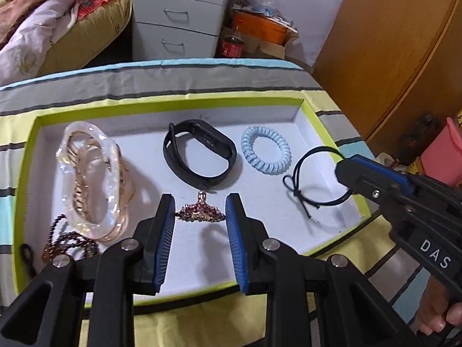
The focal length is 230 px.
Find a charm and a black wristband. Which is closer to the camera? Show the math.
Charm: at (197, 212), depth ≈ 13.7 cm
Black wristband: at (201, 131), depth ≈ 20.3 cm
Depths: 13.7 < 20.3
Answer: charm
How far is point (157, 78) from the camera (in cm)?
26.7
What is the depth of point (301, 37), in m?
1.195
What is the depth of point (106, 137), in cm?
15.4
